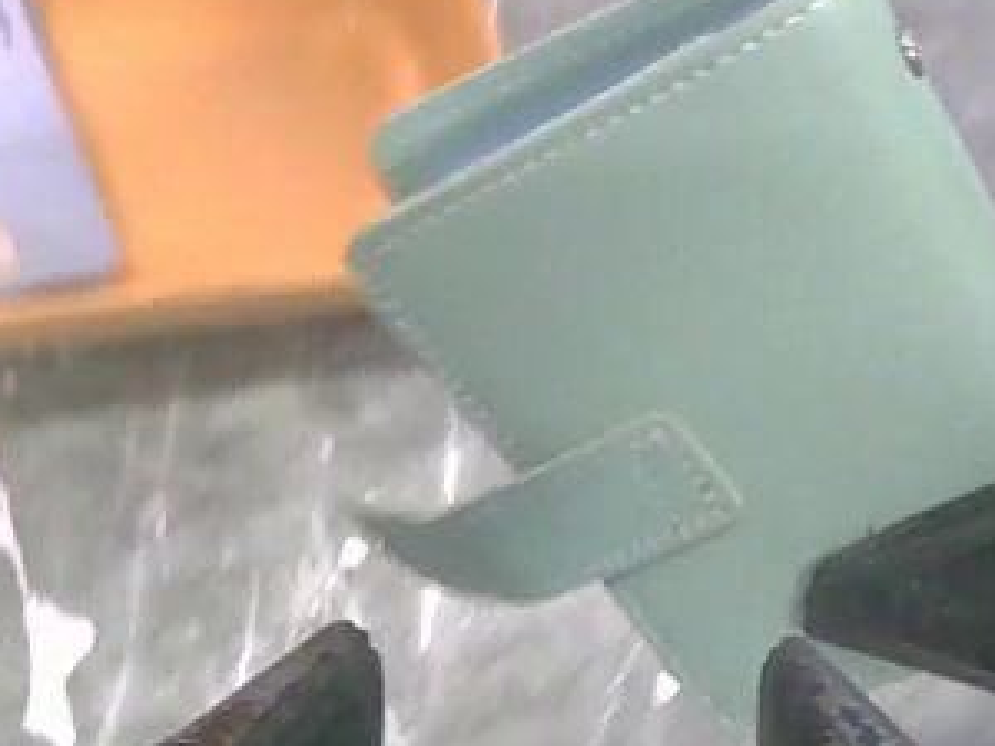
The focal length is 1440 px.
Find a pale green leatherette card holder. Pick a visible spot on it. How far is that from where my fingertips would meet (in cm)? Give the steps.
Where the fingertips would meet: pixel (567, 661), depth ≈ 14.9 cm
Pale green leatherette card holder: pixel (694, 276), depth ≈ 17.9 cm
Ahead = object depth − fingertip depth = 17.9 − 14.9 = 3.0 cm
Right of the fingertips ≈ 1.5 cm
Down from the fingertips ≈ -4.4 cm
Total distance = √(ahead² + right² + down²) = √(3.0² + 1.5² + (-4.4)²) = 5.5 cm
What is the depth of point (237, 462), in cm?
37.5
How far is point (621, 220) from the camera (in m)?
0.174
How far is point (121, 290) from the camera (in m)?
0.358
